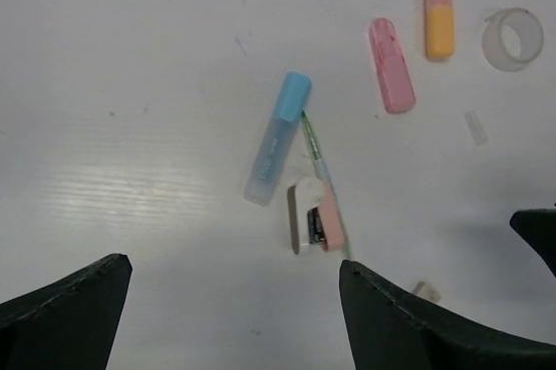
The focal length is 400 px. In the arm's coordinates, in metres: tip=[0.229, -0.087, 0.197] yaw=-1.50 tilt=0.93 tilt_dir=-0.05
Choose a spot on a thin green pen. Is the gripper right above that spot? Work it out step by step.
Thin green pen: pixel (320, 165)
Going straight down, the gripper lands at: (205, 250)
Offset right in the picture ~ 0.099 m
Offset up in the picture ~ 0.074 m
Picture right, in the arm's axes = (cos(yaw), sin(yaw)) = (cos(-1.50), sin(-1.50)) = (0.071, -0.997)
Picture up, in the arm's axes = (-sin(yaw), cos(yaw)) = (0.997, 0.071)
Move = offset right * picture right + offset up * picture up = 0.099 * (0.071, -0.997) + 0.074 * (0.997, 0.071) = (0.081, -0.093) m
Target = tip + move = (0.229, -0.087) + (0.081, -0.093) = (0.310, -0.180) m
Length of the move = sqrt(0.081**2 + (-0.093)**2) = 0.123 m
Lined up (within 0.02 m)? 0.123 >= 0.02, so no
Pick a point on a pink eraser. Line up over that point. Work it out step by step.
Pink eraser: pixel (398, 95)
Going straight down, the gripper lands at: (205, 250)
Offset right in the picture ~ 0.169 m
Offset up in the picture ~ 0.139 m
Picture right, in the arm's axes = (cos(yaw), sin(yaw)) = (cos(-1.50), sin(-1.50)) = (0.071, -0.997)
Picture up, in the arm's axes = (-sin(yaw), cos(yaw)) = (0.997, 0.071)
Move = offset right * picture right + offset up * picture up = 0.169 * (0.071, -0.997) + 0.139 * (0.997, 0.071) = (0.151, -0.159) m
Target = tip + move = (0.229, -0.087) + (0.151, -0.159) = (0.380, -0.246) m
Length of the move = sqrt(0.151**2 + (-0.159)**2) = 0.219 m
Lined up before moving (within 0.02 m)? 0.219 >= 0.02, so no
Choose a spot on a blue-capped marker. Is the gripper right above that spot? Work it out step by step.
Blue-capped marker: pixel (295, 88)
Going straight down, the gripper lands at: (205, 250)
Offset right in the picture ~ 0.073 m
Offset up in the picture ~ 0.137 m
Picture right, in the arm's axes = (cos(yaw), sin(yaw)) = (cos(-1.50), sin(-1.50)) = (0.071, -0.997)
Picture up, in the arm's axes = (-sin(yaw), cos(yaw)) = (0.997, 0.071)
Move = offset right * picture right + offset up * picture up = 0.073 * (0.071, -0.997) + 0.137 * (0.997, 0.071) = (0.142, -0.063) m
Target = tip + move = (0.229, -0.087) + (0.142, -0.063) = (0.371, -0.150) m
Length of the move = sqrt(0.142**2 + (-0.063)**2) = 0.155 m
Lined up (within 0.02 m)? 0.155 >= 0.02, so no
